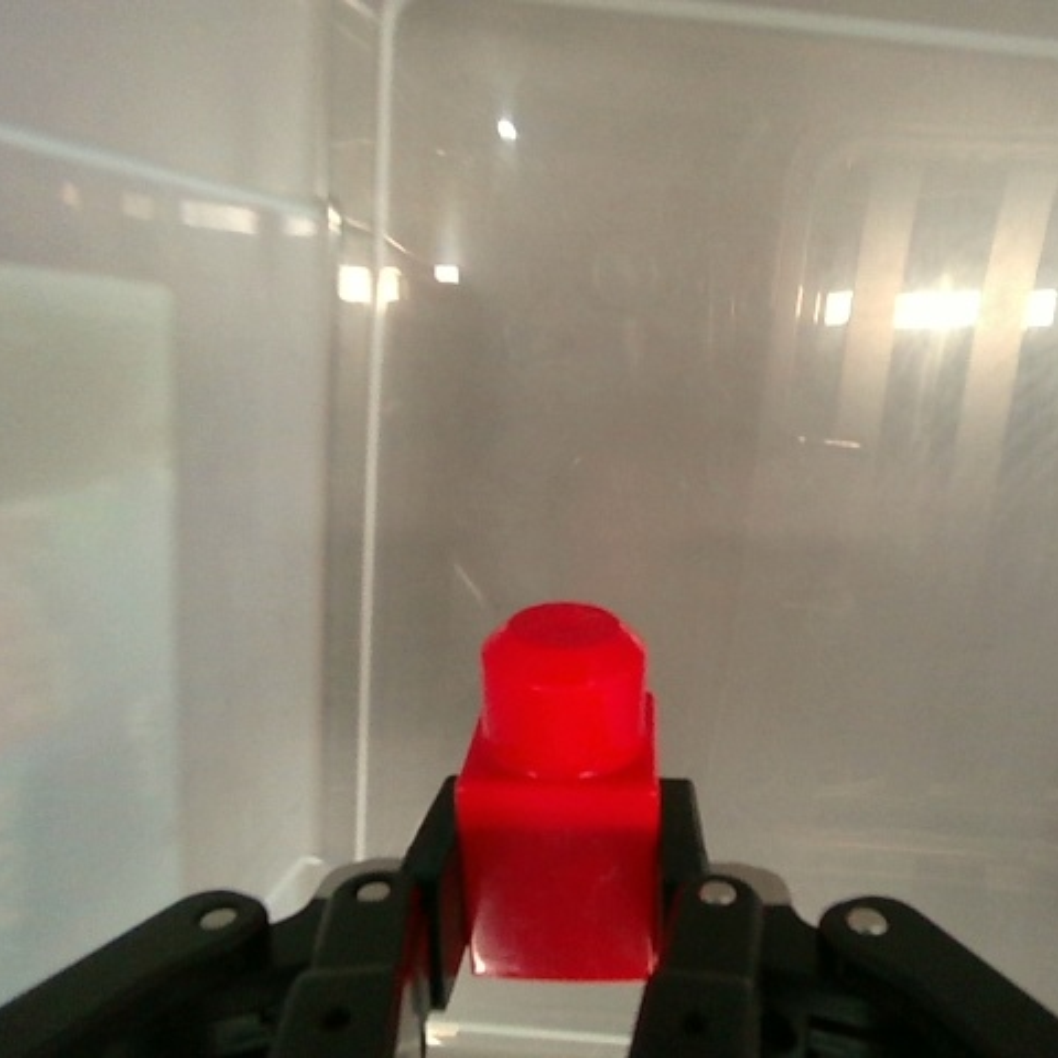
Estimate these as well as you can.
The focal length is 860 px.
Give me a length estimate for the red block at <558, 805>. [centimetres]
6.3 centimetres
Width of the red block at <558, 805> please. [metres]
0.033 metres
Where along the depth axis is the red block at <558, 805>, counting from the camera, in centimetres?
13.4 centimetres
